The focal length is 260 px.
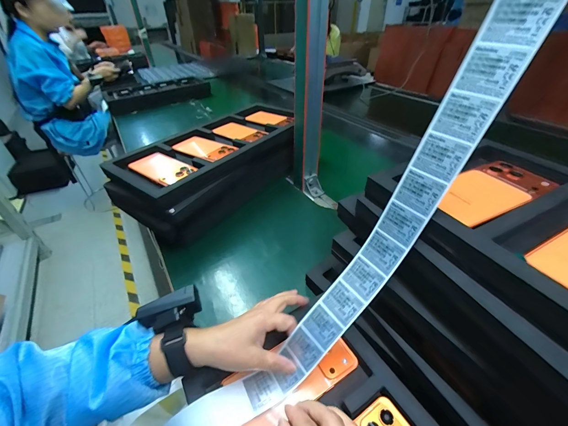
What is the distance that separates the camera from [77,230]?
161.5cm

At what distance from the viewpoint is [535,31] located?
0.190 meters

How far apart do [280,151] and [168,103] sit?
0.891m

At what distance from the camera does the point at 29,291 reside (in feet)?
4.399

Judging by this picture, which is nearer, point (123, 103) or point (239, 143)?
point (239, 143)

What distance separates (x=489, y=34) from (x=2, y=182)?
94.53 inches

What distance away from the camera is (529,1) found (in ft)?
0.625

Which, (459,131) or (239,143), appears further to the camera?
(239,143)

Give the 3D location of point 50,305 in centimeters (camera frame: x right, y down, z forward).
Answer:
(-122.1, 48.3, 135.5)

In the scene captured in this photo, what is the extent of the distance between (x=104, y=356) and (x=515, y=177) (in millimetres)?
504

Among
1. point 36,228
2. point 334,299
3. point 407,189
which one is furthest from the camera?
point 36,228

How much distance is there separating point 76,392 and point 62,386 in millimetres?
14

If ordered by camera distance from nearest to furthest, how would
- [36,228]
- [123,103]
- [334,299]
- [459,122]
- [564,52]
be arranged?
[459,122] → [334,299] → [564,52] → [123,103] → [36,228]

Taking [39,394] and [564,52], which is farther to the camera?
[564,52]

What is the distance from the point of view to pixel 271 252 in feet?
1.662

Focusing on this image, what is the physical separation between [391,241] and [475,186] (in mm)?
132

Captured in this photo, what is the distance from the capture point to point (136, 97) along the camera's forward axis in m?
1.193

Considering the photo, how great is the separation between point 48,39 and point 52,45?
2.5cm

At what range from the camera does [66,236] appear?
1585 millimetres

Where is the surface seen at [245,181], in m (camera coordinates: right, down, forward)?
(-0.087, -0.072, 0.587)

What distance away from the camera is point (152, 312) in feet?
0.994

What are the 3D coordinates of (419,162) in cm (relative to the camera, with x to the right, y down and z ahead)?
(13.4, -5.0, 25.6)

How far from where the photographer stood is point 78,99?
4.325 feet
